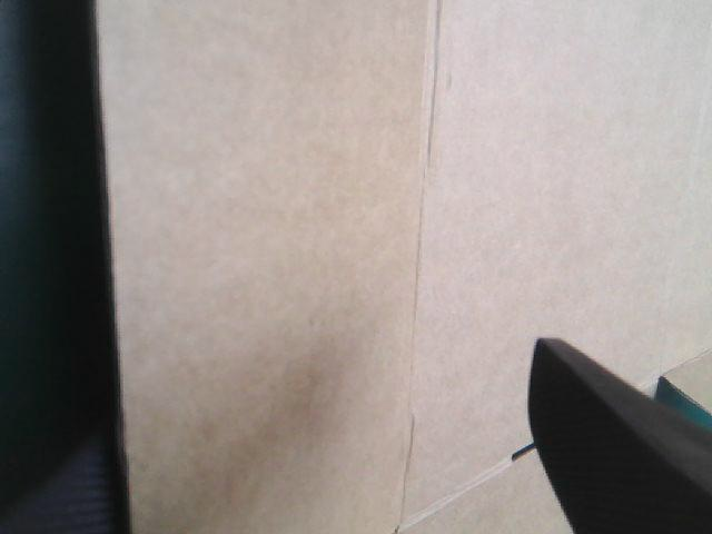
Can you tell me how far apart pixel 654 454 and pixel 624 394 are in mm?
18

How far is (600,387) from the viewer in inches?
3.68

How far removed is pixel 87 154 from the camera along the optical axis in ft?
0.349

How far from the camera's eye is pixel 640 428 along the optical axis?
8.1 cm

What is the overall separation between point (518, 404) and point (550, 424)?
125mm

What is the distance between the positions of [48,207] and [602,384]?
0.105m

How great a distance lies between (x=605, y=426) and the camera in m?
0.088

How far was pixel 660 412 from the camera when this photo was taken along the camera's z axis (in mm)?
87

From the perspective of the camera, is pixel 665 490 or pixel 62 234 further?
pixel 62 234

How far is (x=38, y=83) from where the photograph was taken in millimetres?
99

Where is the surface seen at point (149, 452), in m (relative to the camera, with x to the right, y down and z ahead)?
(-0.037, 0.039, 0.101)

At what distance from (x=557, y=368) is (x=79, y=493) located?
82 millimetres

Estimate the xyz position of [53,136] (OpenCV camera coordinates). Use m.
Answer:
(-0.055, -0.019, 0.103)

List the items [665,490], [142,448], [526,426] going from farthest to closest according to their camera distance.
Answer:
[526,426] > [142,448] > [665,490]

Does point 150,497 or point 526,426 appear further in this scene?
point 526,426

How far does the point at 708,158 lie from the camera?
283mm

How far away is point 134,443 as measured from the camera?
0.096 metres
